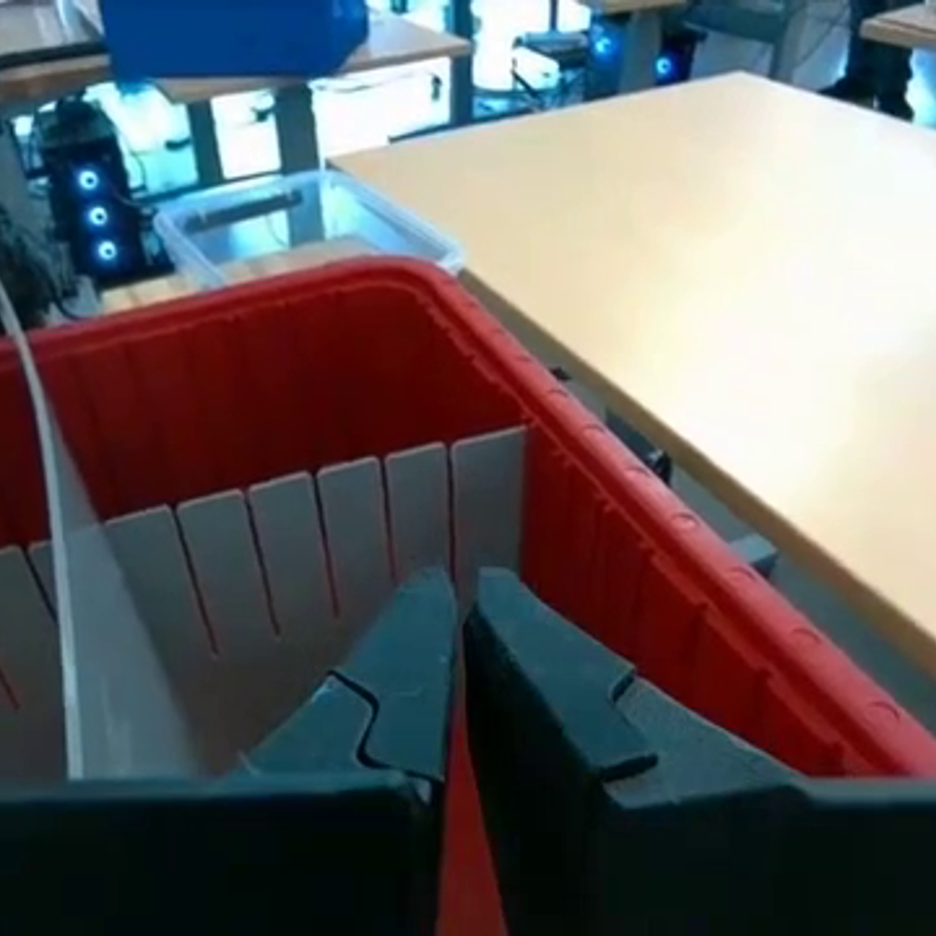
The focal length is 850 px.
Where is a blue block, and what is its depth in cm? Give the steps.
Position in the image: (266, 40)
Opposite edges: (107, 40), (365, 40)
Apparent size = 365 - 107 = 258 px
Real size ~ 58.5 cm
Depth = focal length * real size / apparent size = 850 * 58.5 / 258 = 192.7 cm
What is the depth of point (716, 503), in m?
0.613
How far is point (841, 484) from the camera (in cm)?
58.1
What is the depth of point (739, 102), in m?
1.285
